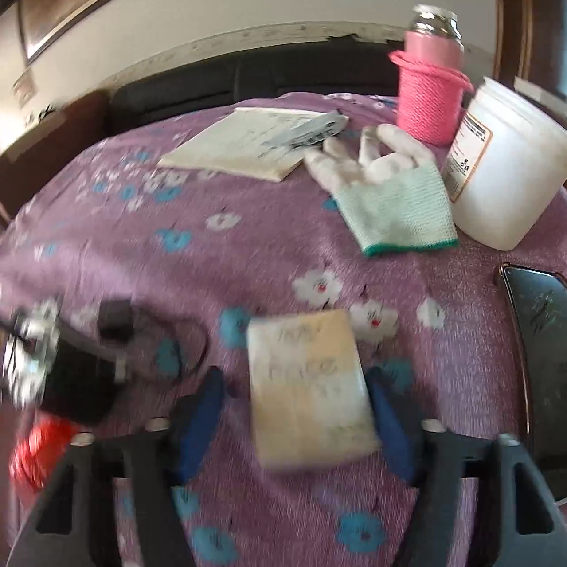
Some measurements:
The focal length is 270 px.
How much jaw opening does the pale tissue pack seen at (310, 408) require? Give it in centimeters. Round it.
5 cm.

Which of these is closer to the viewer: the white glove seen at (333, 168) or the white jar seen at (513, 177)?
The white jar.

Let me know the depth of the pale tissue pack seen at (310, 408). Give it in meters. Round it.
0.10 m.

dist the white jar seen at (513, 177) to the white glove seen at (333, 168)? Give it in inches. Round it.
5 in.

